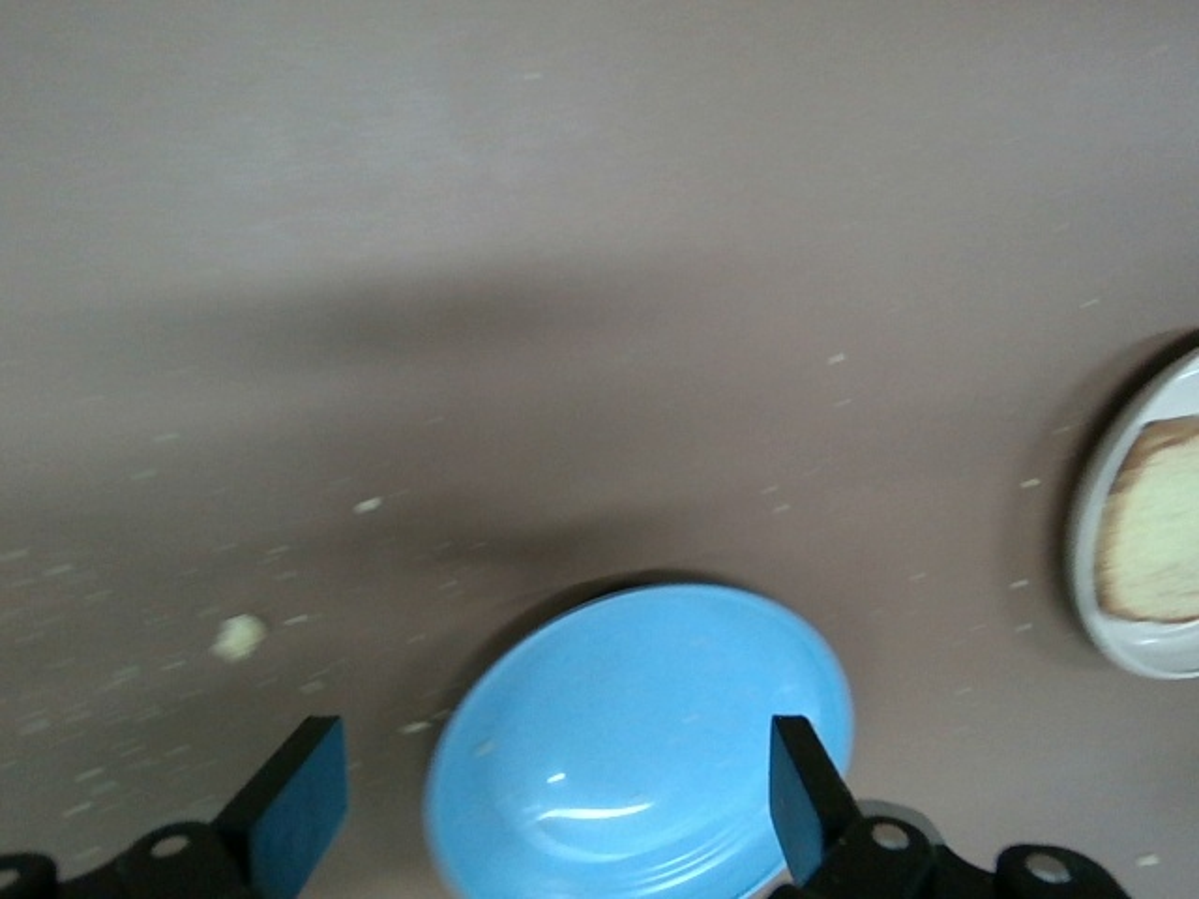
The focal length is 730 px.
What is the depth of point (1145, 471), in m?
0.348
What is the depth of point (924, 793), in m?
0.414
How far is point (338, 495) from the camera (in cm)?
28.5
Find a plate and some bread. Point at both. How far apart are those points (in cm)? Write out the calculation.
Plate: pixel (602, 768), depth: about 34.7 cm
Bread: pixel (1147, 566), depth: about 37.4 cm
Gap across the image: about 29.8 cm
Depth gap = 37.4 - 34.7 = 2.7 cm
Distance = sqrt(gap across the image^2 + depth gap^2) = sqrt(29.8^2 + 2.7^2) = 29.9 cm
